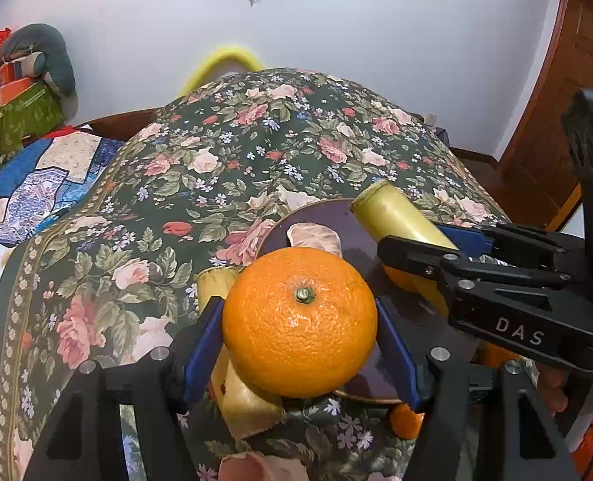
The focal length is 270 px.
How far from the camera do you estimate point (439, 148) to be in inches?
18.58

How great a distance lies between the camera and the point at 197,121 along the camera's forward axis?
42.1 cm

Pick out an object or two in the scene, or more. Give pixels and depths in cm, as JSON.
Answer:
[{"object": "orange", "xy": [299, 321], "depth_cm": 8.9}]

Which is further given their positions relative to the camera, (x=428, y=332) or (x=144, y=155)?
(x=144, y=155)

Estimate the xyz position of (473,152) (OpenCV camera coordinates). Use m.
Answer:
(1.450, -0.709, 1.754)

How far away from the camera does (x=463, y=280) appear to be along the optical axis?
89 mm

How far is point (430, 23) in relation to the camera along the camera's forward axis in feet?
3.150

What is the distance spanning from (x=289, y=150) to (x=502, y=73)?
199.0 centimetres

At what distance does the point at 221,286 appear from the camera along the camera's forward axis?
0.158 m

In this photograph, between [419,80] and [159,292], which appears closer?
[159,292]

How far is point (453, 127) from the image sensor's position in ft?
5.118

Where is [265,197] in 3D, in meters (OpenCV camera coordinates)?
(-0.034, -0.047, 0.289)

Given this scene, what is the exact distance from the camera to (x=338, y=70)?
46.77 inches

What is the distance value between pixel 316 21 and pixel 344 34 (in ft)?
0.527

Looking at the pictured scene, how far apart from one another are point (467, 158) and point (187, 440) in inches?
93.13

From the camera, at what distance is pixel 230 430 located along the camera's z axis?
0.368 feet

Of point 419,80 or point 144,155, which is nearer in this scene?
point 144,155

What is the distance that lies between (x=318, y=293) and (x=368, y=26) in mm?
1464
